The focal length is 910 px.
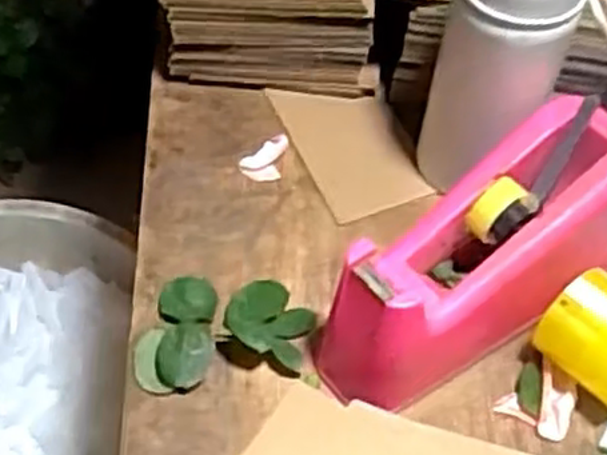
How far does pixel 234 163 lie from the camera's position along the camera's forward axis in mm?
637

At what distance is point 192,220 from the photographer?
24.56 inches

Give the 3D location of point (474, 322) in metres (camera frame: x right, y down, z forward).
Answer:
(0.096, 0.053, 0.516)

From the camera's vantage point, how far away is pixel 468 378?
0.547 m

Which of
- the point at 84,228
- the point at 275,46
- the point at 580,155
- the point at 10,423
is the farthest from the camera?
the point at 84,228

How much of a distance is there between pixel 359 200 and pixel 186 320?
14.8 centimetres

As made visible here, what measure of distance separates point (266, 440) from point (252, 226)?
6.96 inches

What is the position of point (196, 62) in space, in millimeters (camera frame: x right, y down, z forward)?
(-77, -119, 658)

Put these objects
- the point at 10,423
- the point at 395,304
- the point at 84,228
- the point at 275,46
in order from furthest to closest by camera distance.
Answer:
1. the point at 84,228
2. the point at 10,423
3. the point at 275,46
4. the point at 395,304

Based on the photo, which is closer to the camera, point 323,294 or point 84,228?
point 323,294

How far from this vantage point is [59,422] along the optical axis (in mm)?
1018

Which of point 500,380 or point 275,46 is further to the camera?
point 275,46

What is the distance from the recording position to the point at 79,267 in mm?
1154

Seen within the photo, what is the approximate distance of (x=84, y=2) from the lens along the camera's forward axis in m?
1.463

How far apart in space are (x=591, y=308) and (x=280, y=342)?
0.178 meters

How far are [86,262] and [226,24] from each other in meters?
0.597

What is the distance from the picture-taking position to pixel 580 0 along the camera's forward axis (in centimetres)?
49.5

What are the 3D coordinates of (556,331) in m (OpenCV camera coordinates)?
(0.144, 0.059, 0.525)

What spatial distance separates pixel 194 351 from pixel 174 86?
0.762 feet

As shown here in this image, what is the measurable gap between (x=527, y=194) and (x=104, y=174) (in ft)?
4.191

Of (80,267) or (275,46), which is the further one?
(80,267)

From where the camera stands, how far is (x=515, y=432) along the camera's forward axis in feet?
1.743

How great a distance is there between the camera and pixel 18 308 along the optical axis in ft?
3.756
